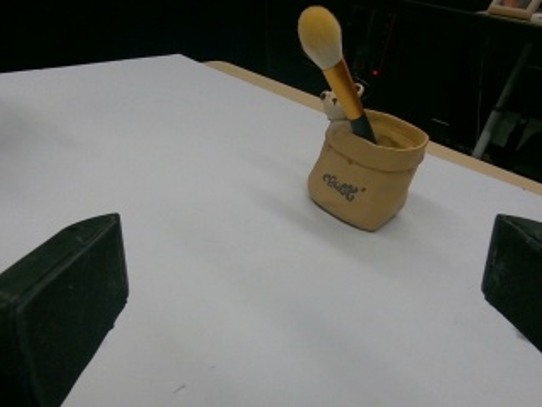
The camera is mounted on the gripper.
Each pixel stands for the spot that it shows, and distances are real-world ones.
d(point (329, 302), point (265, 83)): 0.51 meters.
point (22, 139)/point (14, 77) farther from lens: Point (14, 77).
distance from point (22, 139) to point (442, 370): 0.41 meters.
